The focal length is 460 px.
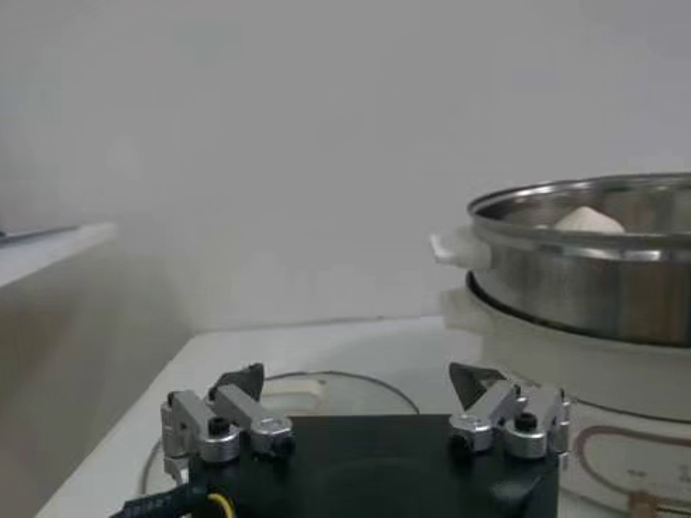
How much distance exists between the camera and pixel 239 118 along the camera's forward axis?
68.3 centimetres

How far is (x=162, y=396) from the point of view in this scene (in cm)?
58.0

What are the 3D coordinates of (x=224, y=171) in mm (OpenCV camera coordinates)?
(-186, -134, 703)

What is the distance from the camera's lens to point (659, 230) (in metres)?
0.48

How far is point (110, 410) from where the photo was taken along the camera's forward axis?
814mm

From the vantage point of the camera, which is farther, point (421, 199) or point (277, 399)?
point (421, 199)

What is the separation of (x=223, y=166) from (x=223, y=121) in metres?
0.07

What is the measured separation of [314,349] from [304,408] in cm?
22.3

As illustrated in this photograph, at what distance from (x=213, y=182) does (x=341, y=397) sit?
15.05 inches

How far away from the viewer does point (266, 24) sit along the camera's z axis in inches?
25.53

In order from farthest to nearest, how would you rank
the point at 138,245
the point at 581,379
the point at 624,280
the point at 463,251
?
the point at 138,245, the point at 463,251, the point at 581,379, the point at 624,280

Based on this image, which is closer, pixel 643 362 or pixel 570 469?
pixel 643 362

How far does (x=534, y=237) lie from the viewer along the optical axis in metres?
0.33

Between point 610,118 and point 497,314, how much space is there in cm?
46.5

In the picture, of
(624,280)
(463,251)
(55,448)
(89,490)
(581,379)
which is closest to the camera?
(624,280)

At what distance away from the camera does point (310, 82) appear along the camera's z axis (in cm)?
66.8

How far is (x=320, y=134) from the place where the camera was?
68.7cm

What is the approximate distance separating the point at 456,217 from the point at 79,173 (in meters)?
0.59

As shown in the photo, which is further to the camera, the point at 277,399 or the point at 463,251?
the point at 277,399

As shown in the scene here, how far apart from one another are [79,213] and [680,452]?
792mm

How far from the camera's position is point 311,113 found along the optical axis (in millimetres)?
679

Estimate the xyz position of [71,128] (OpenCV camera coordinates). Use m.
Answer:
(-0.419, -0.198, 0.690)

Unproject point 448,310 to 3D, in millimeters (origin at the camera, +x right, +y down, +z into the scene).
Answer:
(94, 47, 425)
